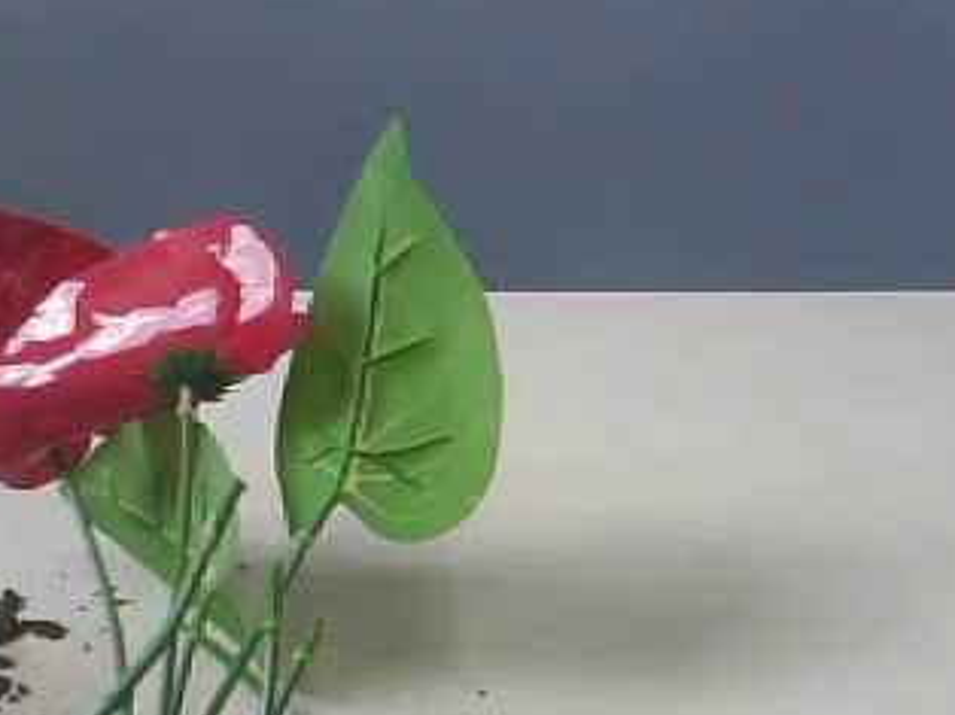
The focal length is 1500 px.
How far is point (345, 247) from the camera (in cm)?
41.7
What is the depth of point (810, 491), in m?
0.568
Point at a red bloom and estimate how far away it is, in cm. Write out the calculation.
Pixel: (1, 342)
Edge pixels: (43, 481), (59, 229)
Apparent size = √((59 − 43)² + (481 − 229)²) = 253 px
Actual size ≈ 7.9 cm
Distance from the camera = focal length × actual size ÷ apparent size = 1500 × 7.9 ÷ 253 = 46.8 cm
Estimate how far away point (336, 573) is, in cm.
50.7
